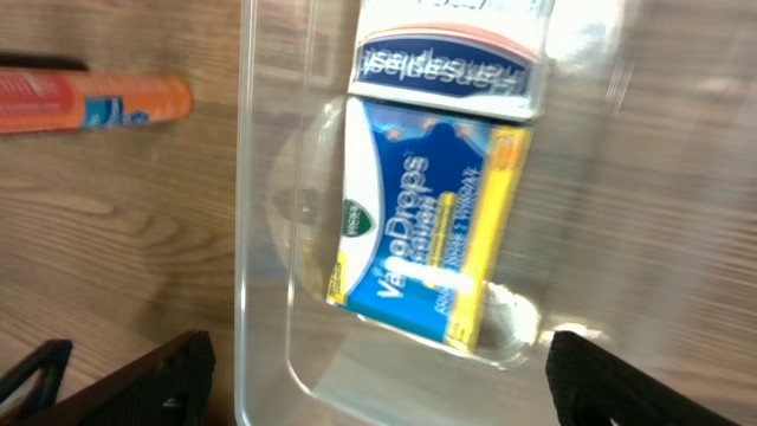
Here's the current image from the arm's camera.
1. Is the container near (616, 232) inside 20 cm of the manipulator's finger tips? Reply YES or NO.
YES
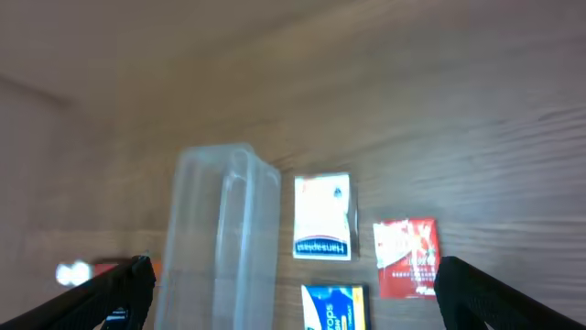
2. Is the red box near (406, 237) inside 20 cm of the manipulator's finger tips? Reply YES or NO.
NO
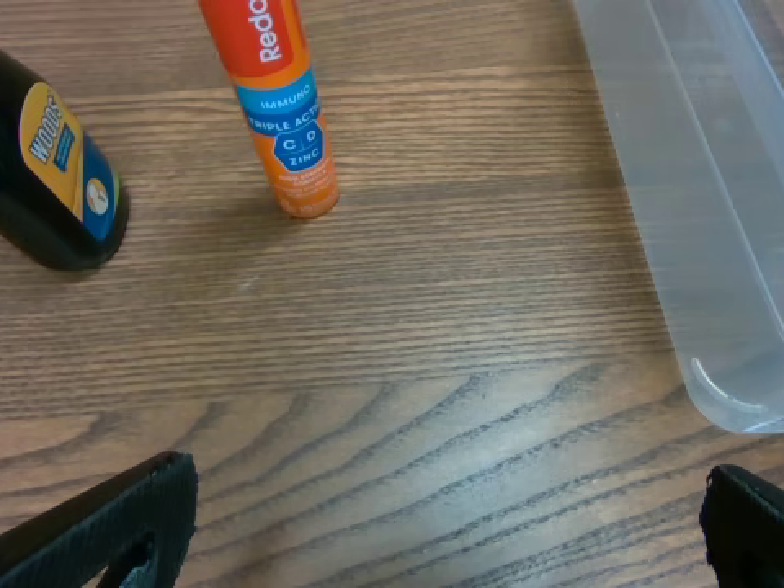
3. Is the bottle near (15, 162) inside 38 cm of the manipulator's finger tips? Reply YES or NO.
YES
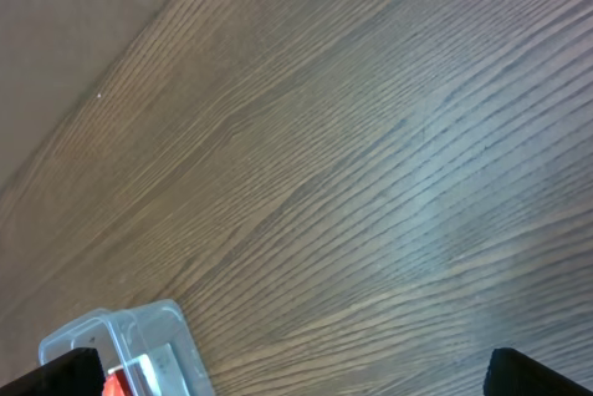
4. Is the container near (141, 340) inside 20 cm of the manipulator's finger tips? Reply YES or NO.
NO
